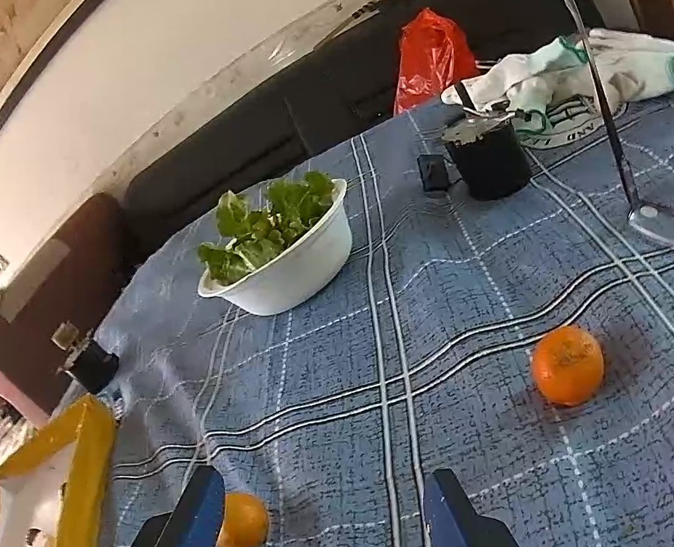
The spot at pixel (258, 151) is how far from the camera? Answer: Roughly 1.52m.
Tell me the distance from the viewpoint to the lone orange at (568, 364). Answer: Roughly 0.17m.
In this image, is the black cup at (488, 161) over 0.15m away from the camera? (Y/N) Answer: Y.
